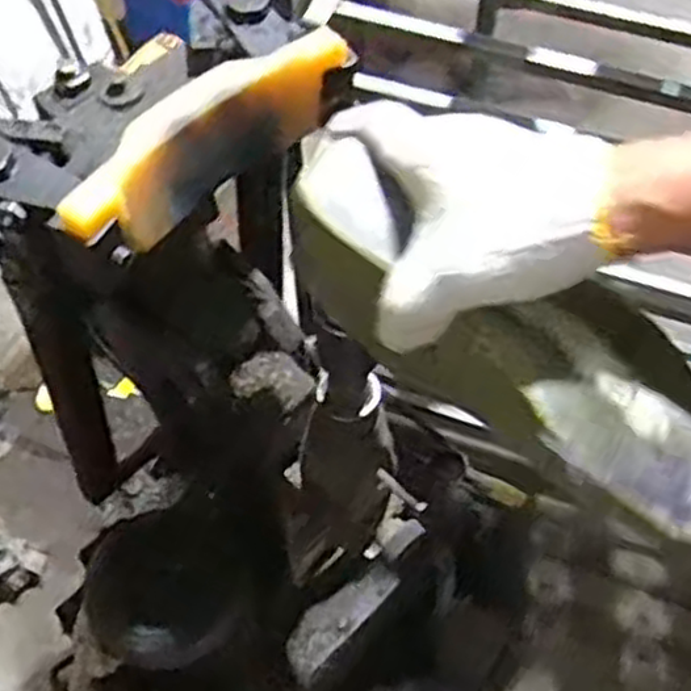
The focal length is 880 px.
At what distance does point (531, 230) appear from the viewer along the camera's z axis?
0.381 meters

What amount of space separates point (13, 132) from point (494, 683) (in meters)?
1.104

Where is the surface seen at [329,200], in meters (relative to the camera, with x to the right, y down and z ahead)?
(-0.008, -0.071, 0.434)

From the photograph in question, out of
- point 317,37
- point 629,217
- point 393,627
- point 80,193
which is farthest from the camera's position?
point 393,627

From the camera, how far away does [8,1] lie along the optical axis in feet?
4.101

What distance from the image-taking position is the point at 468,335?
1.373 feet

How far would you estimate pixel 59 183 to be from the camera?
540 mm

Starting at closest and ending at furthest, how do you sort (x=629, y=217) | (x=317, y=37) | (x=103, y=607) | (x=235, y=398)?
(x=629, y=217) < (x=317, y=37) < (x=235, y=398) < (x=103, y=607)

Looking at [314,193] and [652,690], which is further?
[652,690]

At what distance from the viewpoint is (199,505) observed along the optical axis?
1.075 metres

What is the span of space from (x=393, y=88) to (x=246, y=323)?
0.328m

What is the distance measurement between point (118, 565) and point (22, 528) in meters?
0.601

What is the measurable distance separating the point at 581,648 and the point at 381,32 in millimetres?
968

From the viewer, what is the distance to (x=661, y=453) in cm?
40.9

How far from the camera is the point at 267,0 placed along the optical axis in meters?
0.609

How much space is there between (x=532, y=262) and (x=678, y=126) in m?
0.684

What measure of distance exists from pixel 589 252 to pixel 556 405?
71 mm

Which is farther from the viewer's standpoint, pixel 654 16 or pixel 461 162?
pixel 654 16

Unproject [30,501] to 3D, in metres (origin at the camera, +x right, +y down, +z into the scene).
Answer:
(-0.541, 0.268, 1.516)

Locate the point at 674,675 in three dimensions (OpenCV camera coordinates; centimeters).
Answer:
(51.8, 52.0, 135.4)

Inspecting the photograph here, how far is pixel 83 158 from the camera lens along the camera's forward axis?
1.849ft

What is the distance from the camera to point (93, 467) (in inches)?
38.50

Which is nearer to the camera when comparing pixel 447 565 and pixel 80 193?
pixel 80 193
